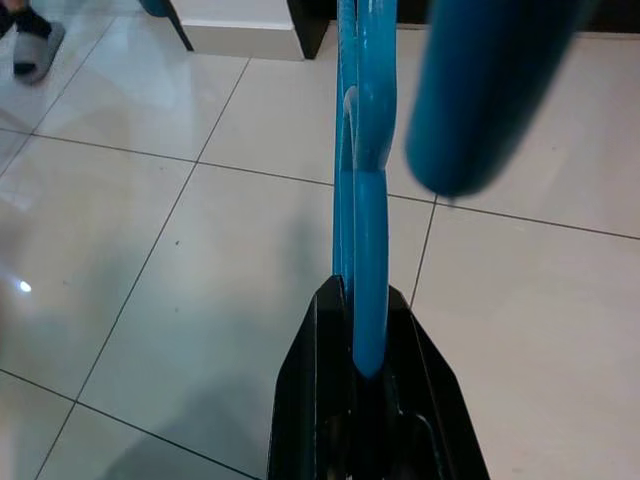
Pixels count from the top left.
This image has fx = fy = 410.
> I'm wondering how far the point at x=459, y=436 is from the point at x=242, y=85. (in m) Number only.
1.147
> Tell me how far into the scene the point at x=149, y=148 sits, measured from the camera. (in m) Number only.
1.061
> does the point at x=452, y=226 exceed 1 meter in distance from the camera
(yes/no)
no
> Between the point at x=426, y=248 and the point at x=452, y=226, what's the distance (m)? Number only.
0.072
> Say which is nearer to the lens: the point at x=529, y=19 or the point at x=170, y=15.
point at x=529, y=19
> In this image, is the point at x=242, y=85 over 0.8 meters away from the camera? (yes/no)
yes
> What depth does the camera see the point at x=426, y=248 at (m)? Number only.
0.807
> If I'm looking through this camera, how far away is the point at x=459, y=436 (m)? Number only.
0.062
